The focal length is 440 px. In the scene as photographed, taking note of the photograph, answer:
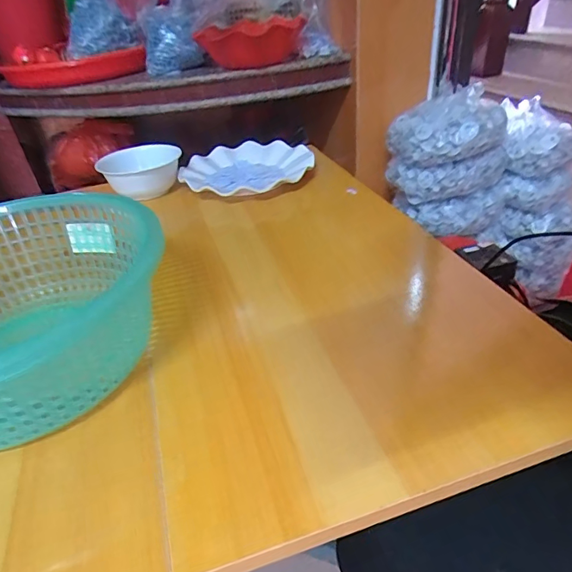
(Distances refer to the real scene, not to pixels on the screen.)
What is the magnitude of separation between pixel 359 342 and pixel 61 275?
29.2 centimetres

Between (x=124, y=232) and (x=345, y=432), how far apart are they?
0.249 metres

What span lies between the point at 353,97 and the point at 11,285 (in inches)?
33.73

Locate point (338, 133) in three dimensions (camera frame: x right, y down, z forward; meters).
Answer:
(0.133, -0.389, 1.126)

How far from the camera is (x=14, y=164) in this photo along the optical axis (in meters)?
1.237

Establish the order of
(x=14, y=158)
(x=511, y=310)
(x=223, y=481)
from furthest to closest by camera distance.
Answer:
1. (x=14, y=158)
2. (x=511, y=310)
3. (x=223, y=481)

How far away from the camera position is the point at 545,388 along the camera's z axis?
0.293 metres

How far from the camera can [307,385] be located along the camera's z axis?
0.309 meters

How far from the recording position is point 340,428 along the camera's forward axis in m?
0.276

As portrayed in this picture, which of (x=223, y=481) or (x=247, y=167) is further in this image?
(x=247, y=167)

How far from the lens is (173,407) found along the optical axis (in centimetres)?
29.5

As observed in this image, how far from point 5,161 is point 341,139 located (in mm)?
936

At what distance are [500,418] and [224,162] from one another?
1.781ft

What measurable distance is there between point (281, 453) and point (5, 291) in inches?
12.18

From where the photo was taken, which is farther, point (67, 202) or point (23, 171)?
point (23, 171)

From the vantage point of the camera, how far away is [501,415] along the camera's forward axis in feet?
0.905

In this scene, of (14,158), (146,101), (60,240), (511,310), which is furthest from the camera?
(14,158)

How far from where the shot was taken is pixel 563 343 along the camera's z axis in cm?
33.0

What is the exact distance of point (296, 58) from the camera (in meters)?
0.917

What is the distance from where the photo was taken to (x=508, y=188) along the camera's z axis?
3.225 ft

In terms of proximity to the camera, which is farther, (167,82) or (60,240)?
(167,82)

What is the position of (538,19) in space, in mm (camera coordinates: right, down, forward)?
(1204, -1271, 2118)

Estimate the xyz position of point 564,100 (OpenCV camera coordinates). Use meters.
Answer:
(1.152, -0.767, 1.829)
